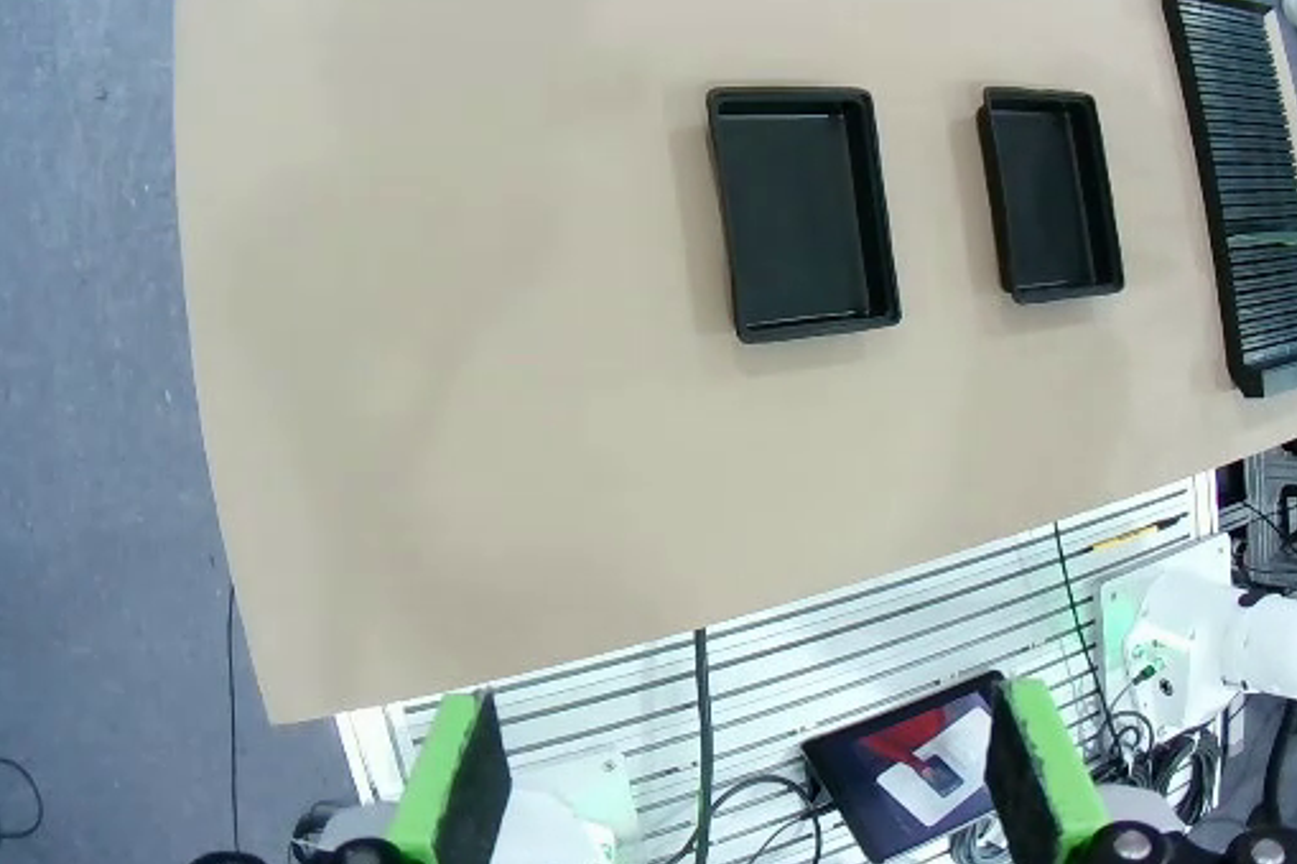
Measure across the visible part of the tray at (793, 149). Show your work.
Actual size ≈ 12.6 cm
Opposite edges: (725, 218), (882, 197)
Size in pixels = √((882 − 725)² + (218 − 197)²) = 158 px
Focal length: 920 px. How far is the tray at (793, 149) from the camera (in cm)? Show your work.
Depth = focal length × actual size ÷ size in pixels = 920 × 12.6 ÷ 158 = 73.4 cm
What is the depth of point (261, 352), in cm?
54.3
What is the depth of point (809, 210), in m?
0.701
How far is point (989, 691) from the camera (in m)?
0.931
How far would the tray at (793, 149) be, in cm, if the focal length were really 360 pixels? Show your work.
Depth = focal length × actual size ÷ size in pixels = 360 × 12.6 ÷ 158 = 28.7 cm
